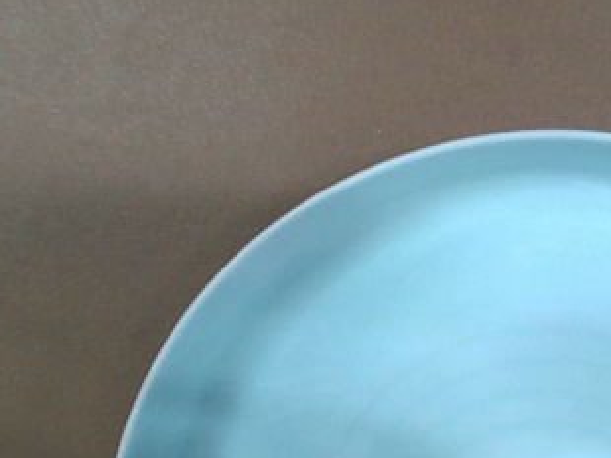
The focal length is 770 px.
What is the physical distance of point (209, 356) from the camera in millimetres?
167

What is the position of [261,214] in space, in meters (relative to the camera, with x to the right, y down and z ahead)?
(-0.009, -0.003, 0.175)

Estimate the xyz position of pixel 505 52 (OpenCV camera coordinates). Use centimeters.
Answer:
(4.3, -3.8, 16.0)

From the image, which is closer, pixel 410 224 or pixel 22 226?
pixel 410 224

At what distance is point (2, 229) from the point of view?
190 millimetres

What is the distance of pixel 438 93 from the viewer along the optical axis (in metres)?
0.164

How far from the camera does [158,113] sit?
7.06 inches

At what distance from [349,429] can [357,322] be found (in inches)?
0.95

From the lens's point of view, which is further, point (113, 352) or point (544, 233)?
point (113, 352)

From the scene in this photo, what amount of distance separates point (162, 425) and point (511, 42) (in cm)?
11.0

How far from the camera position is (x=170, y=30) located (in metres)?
0.178

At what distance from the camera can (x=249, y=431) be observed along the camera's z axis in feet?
0.571

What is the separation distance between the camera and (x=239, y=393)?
17.2 cm

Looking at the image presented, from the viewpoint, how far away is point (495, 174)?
0.153 metres

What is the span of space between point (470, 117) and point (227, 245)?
0.200 feet

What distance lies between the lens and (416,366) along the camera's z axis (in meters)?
0.165

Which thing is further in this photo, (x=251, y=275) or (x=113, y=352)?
(x=113, y=352)

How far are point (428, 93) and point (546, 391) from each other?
6.9 centimetres

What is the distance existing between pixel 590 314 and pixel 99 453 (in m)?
0.117

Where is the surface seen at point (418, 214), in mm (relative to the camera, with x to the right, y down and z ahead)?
(24, -3, 160)

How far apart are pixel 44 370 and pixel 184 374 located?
0.042 m
